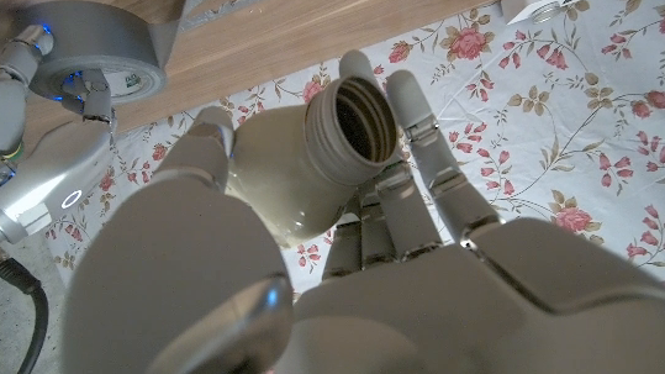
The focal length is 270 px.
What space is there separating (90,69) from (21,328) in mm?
885

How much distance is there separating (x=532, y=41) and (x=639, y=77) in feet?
0.601

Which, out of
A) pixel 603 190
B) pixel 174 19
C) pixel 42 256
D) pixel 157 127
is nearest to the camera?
pixel 174 19

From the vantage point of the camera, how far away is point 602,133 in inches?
21.00

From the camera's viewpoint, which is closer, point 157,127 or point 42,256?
point 157,127

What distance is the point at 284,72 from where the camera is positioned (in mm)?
567

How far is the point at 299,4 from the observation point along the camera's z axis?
14.22 inches

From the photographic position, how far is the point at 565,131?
0.538 metres

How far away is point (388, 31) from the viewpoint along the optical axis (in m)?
0.525

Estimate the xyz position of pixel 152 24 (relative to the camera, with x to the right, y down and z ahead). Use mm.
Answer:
(-208, -171, 304)

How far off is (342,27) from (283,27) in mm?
107

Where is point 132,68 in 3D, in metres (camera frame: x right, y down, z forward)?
(-0.214, -0.116, 0.281)

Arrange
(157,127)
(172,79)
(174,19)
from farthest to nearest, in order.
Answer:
(157,127), (172,79), (174,19)

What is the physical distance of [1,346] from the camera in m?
0.648

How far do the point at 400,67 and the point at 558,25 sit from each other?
0.917ft

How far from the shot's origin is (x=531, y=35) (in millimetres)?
540

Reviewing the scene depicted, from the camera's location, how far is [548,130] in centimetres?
54.1

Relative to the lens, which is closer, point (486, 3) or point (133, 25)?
point (133, 25)

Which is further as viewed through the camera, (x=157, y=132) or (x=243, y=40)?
(x=157, y=132)

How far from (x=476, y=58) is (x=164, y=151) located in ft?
2.326

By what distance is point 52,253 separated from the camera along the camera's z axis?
72.2cm

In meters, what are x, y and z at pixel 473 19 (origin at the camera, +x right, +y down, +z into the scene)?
(0.264, -0.292, 0.548)

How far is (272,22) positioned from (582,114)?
566 mm
